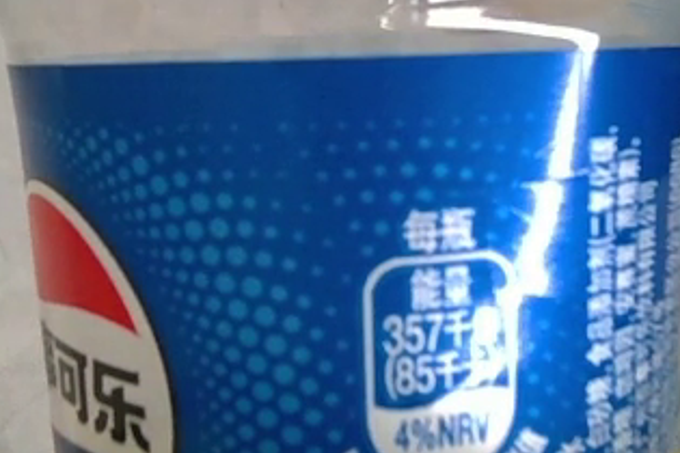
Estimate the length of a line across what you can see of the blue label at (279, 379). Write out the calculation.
Physical size ≈ 4.9 cm
Opposite edges: (50, 386), (671, 369)
Apparent size = √((671 - 50)² + (386 - 369)²) = 621 px
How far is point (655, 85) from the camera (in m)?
0.06
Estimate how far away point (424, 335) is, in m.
0.06
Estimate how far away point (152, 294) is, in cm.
5.7
